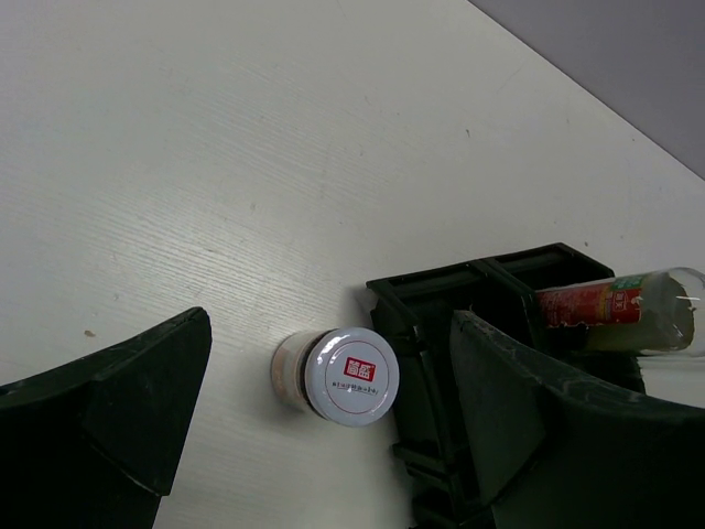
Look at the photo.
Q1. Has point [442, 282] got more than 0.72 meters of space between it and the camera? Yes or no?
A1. No.

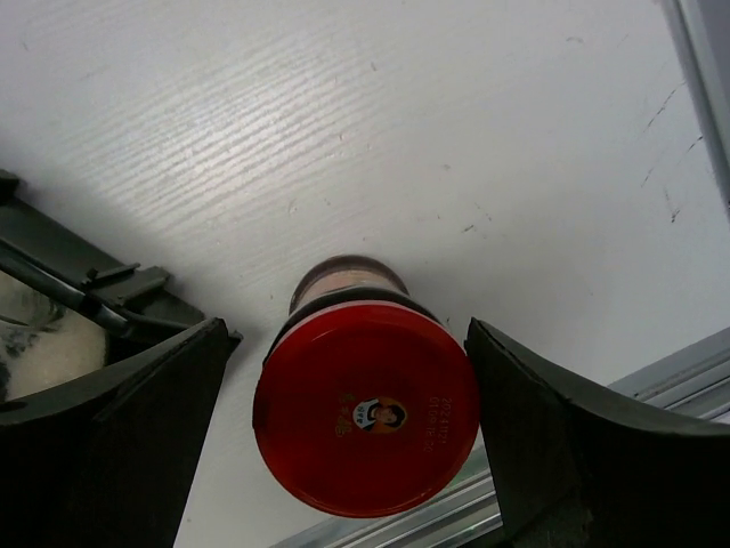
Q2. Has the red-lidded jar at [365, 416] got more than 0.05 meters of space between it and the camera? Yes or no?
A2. Yes.

